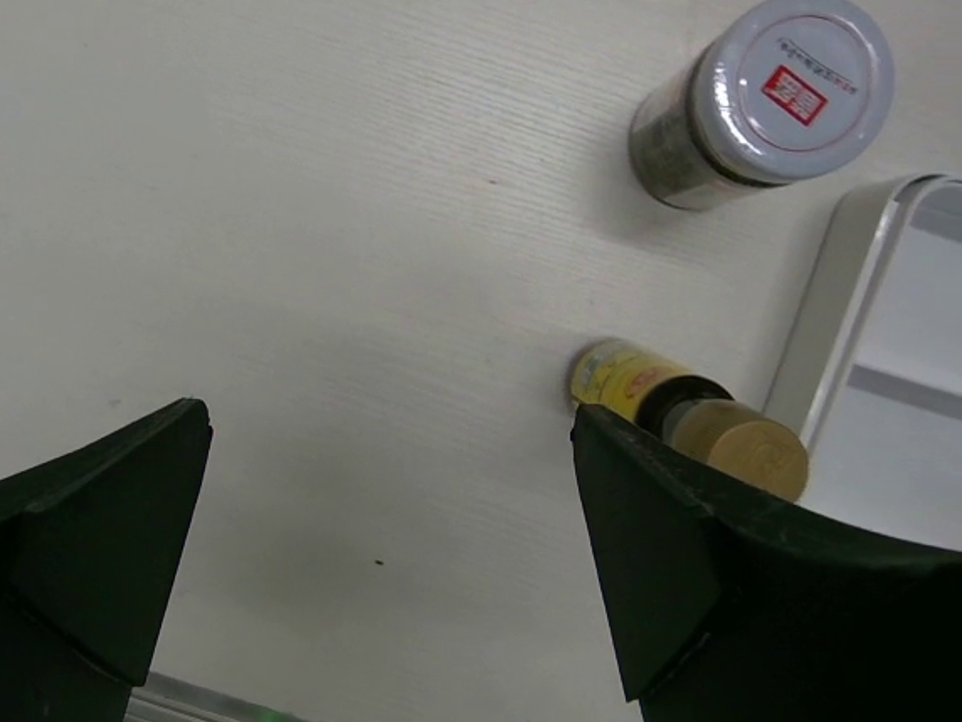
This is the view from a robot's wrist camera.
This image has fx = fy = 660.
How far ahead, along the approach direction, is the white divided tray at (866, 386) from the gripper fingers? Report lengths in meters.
0.101 m
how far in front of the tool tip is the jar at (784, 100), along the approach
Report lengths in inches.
4.7 in
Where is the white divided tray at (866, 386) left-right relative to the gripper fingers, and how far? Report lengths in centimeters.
Right 22.1 cm
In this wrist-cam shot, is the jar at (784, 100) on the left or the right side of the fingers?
Right
